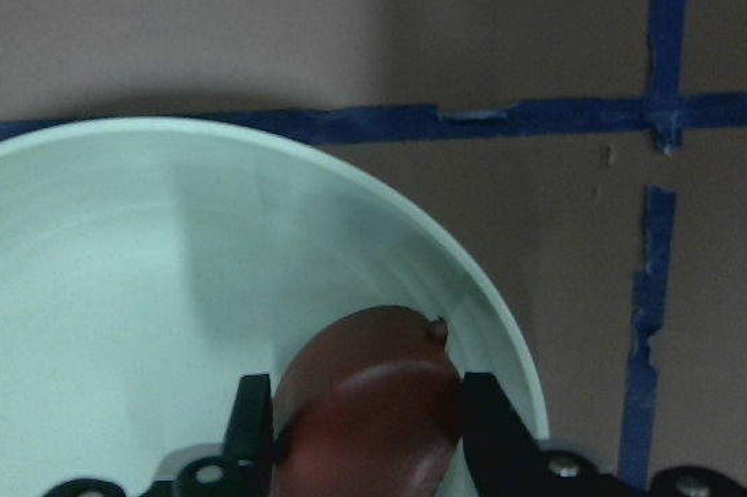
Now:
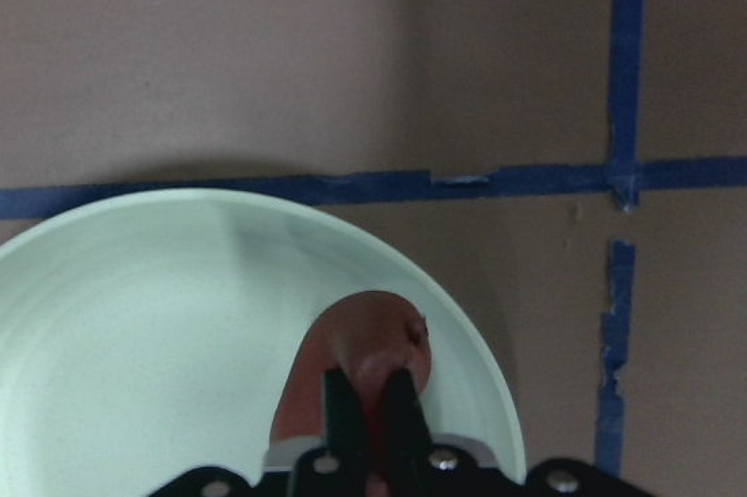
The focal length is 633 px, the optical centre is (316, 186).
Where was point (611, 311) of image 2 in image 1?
[646, 269]
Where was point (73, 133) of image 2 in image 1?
[8, 55]
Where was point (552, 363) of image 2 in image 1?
[575, 331]
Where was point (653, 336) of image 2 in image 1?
[691, 299]
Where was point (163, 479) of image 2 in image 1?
[125, 464]
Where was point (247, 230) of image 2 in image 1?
[220, 171]
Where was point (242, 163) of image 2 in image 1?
[214, 93]
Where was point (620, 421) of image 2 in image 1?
[650, 396]
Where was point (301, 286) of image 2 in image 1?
[284, 240]
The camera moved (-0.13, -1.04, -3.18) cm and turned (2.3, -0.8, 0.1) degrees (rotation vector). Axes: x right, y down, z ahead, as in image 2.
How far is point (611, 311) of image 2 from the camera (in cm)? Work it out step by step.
In image 1: (646, 269)
Lens distortion: small
Corrected for the turn = (646, 269) rotated by (-2.3, 0.8, -0.1) degrees = (660, 295)
Parallax in x = 660 - 611 = 49 px
Pixels from centre = 660 - 316 = 344 px
Depth = (focal length × move right - pixels from centre × move ahead) / parallax = (633 × (-0.13) - 344 × (-3.18)) / 49 = (-82.29 - (-1093.92)) / 49 = 1011.63 / 49 = 20.6 cm
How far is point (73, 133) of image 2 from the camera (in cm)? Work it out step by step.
In image 1: (8, 55)
Lens distortion: small
Corrected for the turn = (8, 55) rotated by (-2.3, 0.8, -0.1) degrees = (21, 83)
Parallax in x = 21 - 73 = -52 px
Pixels from centre = 21 - 316 = -295 px
Depth = (focal length × move right - pixels from centre × move ahead) / parallax = (633 × (-0.13) - (-295) × (-3.18)) / (-52) = (-82.29 - 938.1) / (-52) = -1020.39 / (-52) = 19.6 cm
